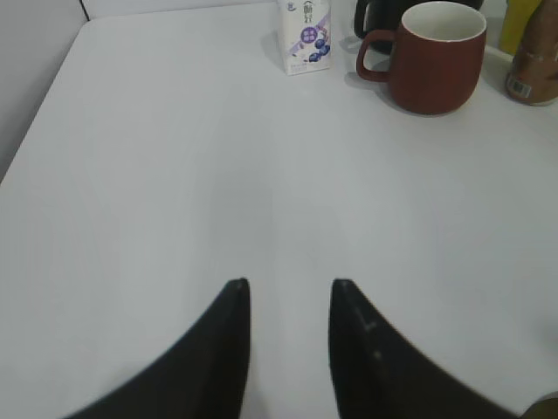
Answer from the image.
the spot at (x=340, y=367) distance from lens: 10.3 centimetres.
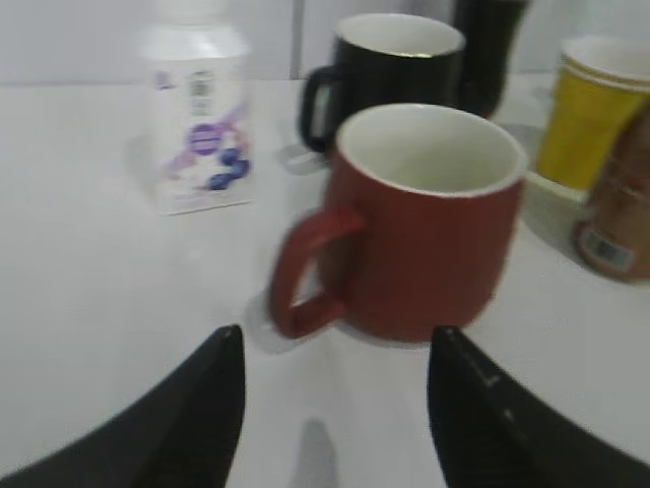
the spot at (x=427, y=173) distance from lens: 25.4 centimetres.
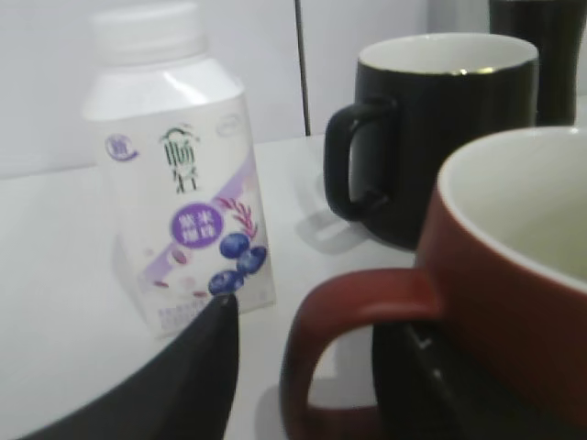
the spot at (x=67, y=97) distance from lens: 32.8 centimetres.
